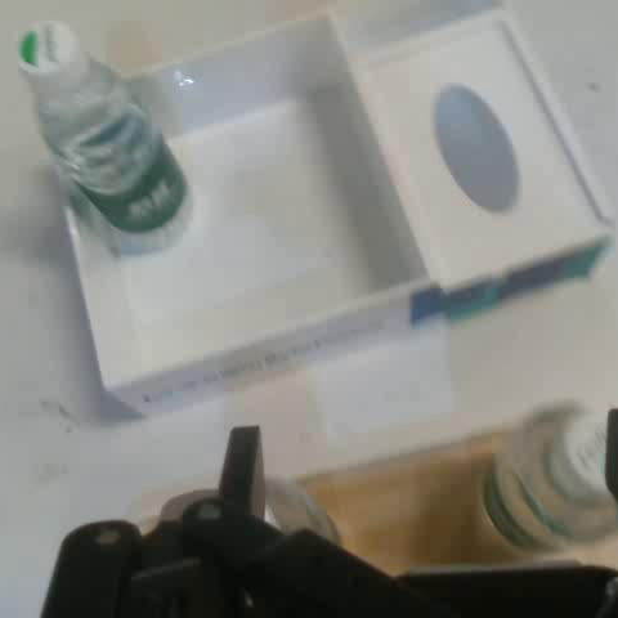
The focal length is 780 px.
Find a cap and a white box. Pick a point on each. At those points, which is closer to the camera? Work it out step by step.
Cap: at (56, 63), depth ≈ 37.7 cm
White box: at (386, 170), depth ≈ 46.3 cm
Depths: 37.7 < 46.3
Closer to the camera: cap
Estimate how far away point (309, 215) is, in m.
0.530
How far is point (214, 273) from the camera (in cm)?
52.2
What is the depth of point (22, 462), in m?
0.492
